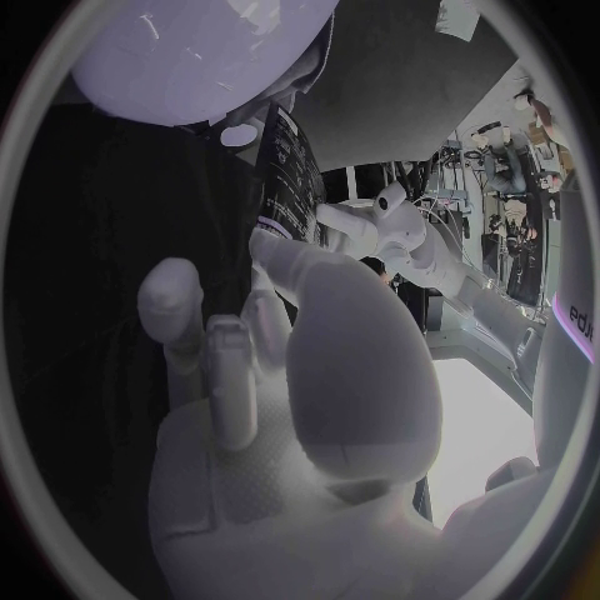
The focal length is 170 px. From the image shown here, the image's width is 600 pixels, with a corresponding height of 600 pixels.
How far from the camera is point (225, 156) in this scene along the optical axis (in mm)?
357

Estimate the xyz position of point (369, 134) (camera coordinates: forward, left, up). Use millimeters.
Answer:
(327, -188, 338)

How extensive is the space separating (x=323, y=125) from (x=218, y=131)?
0.230m

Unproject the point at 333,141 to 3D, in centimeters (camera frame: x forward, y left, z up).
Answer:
(36.9, -10.0, 33.8)

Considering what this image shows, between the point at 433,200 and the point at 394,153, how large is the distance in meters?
1.003

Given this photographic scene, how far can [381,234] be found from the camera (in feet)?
0.764

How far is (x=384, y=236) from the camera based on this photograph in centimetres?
23.3

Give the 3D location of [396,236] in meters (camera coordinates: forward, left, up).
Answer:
(0.231, -0.160, 0.079)

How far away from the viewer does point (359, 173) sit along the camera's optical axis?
5.161ft

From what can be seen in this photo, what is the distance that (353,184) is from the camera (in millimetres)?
1356

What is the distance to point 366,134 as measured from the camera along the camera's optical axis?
0.327m

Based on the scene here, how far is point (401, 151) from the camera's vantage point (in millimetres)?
383

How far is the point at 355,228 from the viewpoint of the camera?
209mm

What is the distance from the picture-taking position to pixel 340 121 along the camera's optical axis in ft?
0.946
